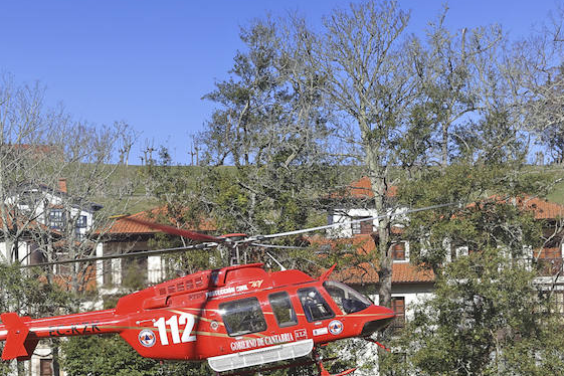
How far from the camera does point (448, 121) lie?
51.5m

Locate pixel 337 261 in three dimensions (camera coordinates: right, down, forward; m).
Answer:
(1.90, 2.56, 42.45)

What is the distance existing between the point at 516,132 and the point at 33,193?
2209cm

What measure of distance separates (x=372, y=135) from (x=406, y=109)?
204 centimetres

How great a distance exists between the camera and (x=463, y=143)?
5182 centimetres

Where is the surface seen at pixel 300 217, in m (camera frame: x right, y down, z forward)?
(0.66, 1.10, 45.37)

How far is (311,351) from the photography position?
80.5 feet

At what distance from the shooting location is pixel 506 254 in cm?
4505

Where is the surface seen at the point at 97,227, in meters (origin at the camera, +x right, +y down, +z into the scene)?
(-8.94, 1.91, 58.57)

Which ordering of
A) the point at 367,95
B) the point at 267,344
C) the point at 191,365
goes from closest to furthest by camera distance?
the point at 267,344 < the point at 191,365 < the point at 367,95

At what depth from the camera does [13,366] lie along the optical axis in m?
52.2

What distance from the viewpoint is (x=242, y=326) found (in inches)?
969

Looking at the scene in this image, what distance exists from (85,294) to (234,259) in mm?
13716

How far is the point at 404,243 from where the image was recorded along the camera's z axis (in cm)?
5384

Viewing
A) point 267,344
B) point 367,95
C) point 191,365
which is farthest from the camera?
point 367,95

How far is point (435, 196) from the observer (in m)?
44.9

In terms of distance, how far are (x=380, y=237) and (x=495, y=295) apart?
7.44m

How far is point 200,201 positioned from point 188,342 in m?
21.8

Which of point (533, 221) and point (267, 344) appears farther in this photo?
point (533, 221)

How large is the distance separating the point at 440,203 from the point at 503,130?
6.51m

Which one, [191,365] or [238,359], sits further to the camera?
[191,365]

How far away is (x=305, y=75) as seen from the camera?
5456 cm

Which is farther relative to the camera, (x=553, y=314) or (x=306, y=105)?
(x=306, y=105)
